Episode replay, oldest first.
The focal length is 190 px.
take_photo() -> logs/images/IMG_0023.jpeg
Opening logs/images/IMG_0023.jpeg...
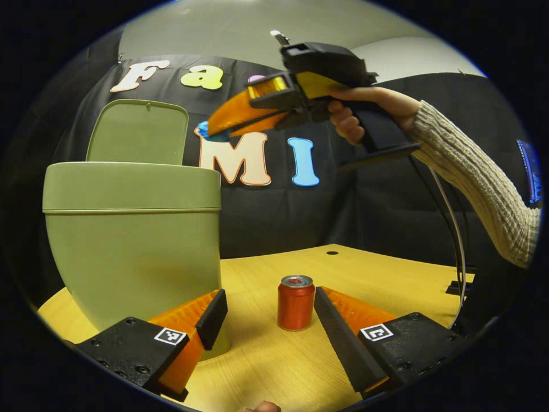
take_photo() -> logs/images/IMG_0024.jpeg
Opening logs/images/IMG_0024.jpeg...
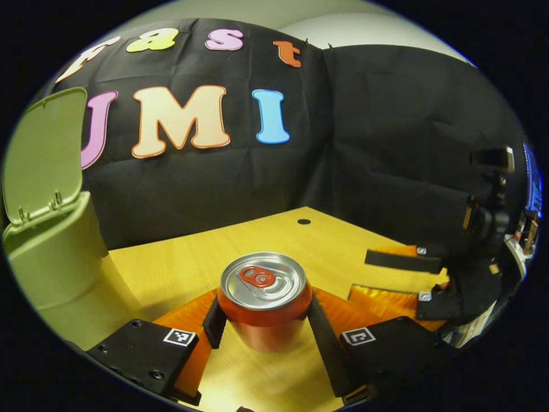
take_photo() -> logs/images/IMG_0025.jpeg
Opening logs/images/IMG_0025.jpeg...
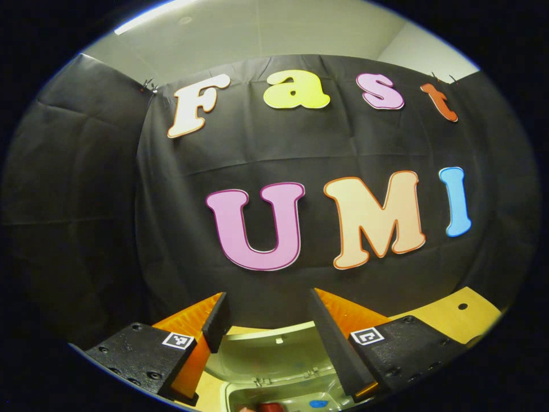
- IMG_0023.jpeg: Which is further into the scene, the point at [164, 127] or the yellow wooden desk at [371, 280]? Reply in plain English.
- The yellow wooden desk at [371, 280] is more distant.
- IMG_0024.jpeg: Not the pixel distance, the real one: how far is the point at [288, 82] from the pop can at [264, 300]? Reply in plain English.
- roughly 93.2 cm
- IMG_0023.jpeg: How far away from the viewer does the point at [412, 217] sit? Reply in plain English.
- Close to 75.4 cm.
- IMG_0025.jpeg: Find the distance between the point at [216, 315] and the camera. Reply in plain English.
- Estimated at 10.2 cm.
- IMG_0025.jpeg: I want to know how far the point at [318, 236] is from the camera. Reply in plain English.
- I'd say 49.9 cm.
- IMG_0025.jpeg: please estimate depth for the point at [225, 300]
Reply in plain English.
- 13.2 cm, roughly.
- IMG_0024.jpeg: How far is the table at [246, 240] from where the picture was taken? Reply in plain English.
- About 60.6 cm.
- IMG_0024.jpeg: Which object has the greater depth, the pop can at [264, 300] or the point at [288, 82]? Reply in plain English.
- Probably the point at [288, 82].
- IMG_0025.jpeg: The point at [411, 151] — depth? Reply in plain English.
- The point at [411, 151] sits about 45.6 cm away.
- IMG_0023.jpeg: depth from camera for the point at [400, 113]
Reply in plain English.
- Estimated at 13.3 cm.
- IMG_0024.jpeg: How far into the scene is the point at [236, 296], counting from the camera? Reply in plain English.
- Maybe 8.1 cm.
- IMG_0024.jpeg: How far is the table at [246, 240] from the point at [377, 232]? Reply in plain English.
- Around 65.1 cm, point to point.
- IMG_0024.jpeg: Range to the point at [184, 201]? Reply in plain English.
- Depth: 59.1 cm.
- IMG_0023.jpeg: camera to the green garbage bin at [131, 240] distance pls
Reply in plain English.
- Close to 11.0 cm.
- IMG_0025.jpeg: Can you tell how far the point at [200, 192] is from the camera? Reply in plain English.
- I'd say 53.4 cm.
